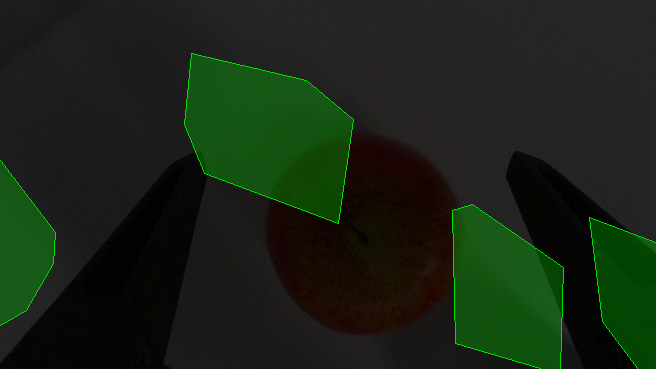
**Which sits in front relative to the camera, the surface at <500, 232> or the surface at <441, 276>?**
surface at <441, 276>

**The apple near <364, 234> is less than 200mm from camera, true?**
Yes

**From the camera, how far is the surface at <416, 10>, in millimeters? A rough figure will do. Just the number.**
233

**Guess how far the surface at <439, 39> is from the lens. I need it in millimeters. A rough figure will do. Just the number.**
230

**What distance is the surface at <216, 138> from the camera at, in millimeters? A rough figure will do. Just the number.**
239

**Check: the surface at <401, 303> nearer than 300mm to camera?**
Yes

